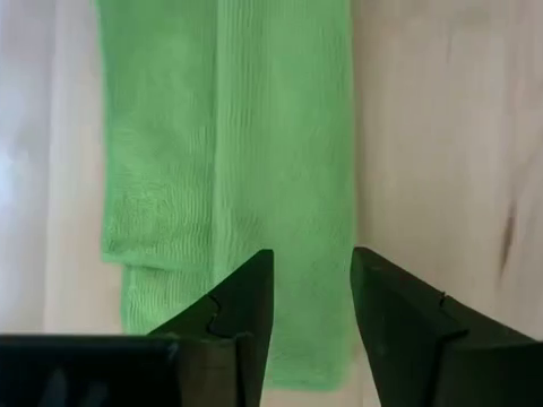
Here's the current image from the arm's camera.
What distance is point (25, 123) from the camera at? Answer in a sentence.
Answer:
From the lens, point (25, 123) is about 23.3 cm away.
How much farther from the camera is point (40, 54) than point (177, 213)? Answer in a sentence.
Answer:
How much farther point (40, 54) is than point (177, 213) from the camera: 4.5 cm.
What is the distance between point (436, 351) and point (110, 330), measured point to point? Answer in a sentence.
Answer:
The Euclidean distance from point (436, 351) to point (110, 330) measures 19.2 cm.
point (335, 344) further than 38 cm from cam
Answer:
no
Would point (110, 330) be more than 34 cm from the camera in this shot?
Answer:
no
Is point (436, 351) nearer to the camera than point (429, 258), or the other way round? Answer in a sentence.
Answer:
Depth-wise, of point (429, 258) and point (436, 351), the nearer is point (436, 351).
